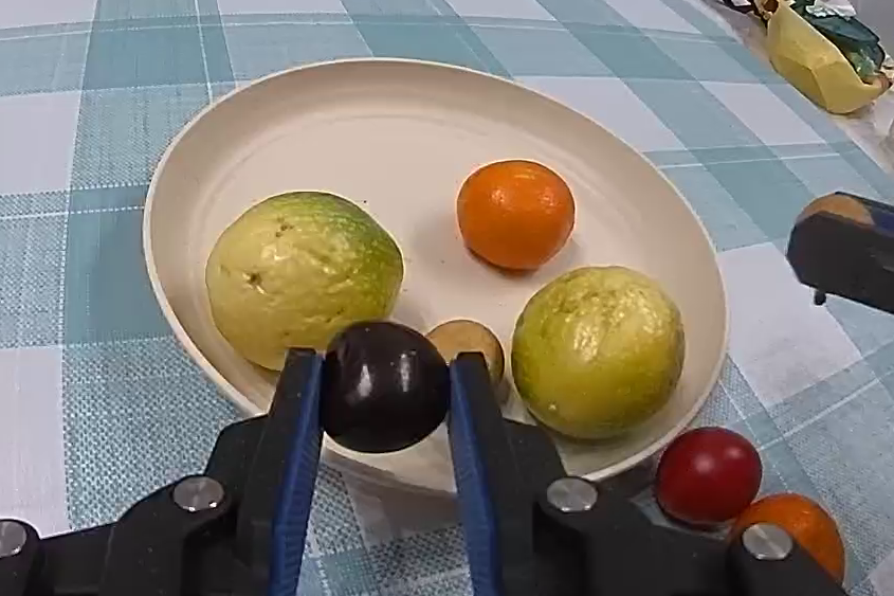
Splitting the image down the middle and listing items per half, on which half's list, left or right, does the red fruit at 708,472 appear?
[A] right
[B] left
[A] right

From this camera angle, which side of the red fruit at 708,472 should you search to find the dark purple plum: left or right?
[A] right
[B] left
[B] left

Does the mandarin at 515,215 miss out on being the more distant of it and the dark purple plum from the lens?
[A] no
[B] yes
[A] no

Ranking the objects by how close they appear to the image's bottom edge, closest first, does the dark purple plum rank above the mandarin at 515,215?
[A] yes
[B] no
[A] yes

